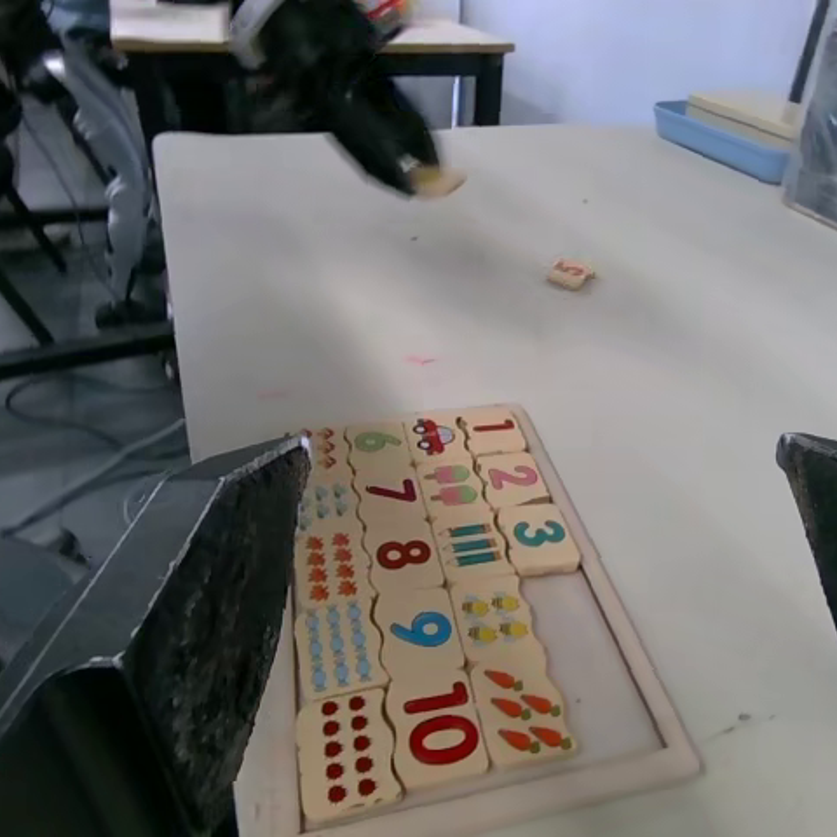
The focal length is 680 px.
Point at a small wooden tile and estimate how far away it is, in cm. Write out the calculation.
Position in the image: (346, 740)
Endpoints: (298, 765), (393, 746)
Apparent span = sqrt((393 - 298)^2 + (765 - 746)^2) = 97 px
Real span ≈ 2.8 cm
Distance from the camera = focal length * real span / apparent span = 680 * 2.8 / 97 = 19.6 cm
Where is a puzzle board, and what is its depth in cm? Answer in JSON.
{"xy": [482, 693], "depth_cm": 22.2}
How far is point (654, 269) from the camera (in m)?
0.519
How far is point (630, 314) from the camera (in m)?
0.454
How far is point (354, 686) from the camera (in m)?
0.221
